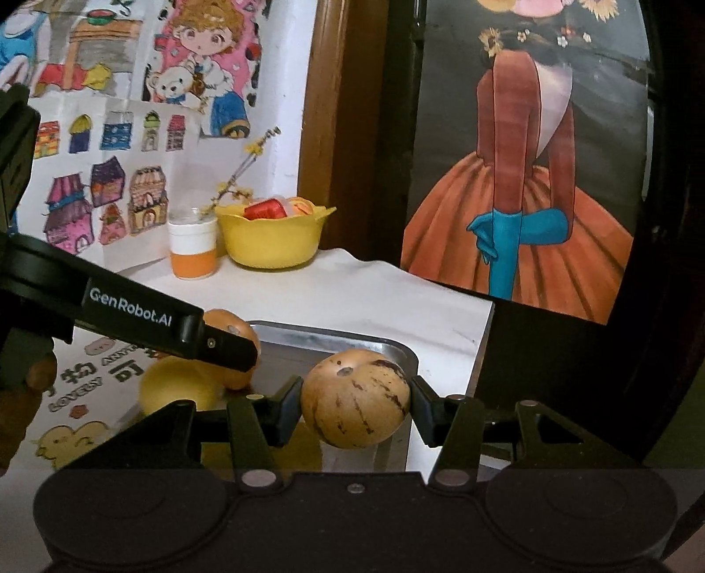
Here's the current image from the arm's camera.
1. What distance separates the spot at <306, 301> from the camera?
0.454 m.
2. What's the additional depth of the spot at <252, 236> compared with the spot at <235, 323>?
0.301 m.
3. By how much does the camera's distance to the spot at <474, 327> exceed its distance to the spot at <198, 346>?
0.307 m.
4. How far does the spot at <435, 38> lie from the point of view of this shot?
0.603 m.
